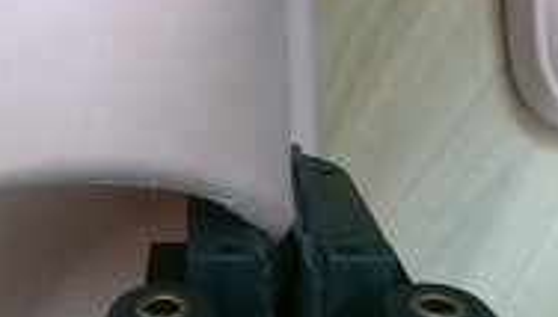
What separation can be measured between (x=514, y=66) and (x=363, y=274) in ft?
1.108

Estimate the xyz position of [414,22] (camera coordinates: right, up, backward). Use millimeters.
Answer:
(80, 81, -407)

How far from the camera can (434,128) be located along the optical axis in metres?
0.392

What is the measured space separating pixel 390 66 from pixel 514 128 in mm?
81

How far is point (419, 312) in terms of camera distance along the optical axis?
3.05 inches

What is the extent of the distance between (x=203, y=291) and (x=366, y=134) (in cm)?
31.1

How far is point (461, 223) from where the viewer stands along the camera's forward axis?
37.9cm

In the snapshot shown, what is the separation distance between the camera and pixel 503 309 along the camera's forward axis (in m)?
0.368

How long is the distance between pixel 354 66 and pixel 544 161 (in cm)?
12.3

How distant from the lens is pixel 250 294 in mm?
87

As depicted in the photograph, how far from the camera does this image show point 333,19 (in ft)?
1.331

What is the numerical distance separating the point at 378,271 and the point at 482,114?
12.97 inches

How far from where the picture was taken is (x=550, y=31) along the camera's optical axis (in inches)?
14.85

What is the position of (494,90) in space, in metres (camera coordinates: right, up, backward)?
(0.126, 0.039, -0.399)

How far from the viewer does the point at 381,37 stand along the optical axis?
1.326ft

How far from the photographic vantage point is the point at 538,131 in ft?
1.293

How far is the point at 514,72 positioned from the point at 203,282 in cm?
34.6

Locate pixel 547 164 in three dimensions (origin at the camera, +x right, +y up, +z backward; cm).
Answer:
(15.4, -0.5, -39.0)
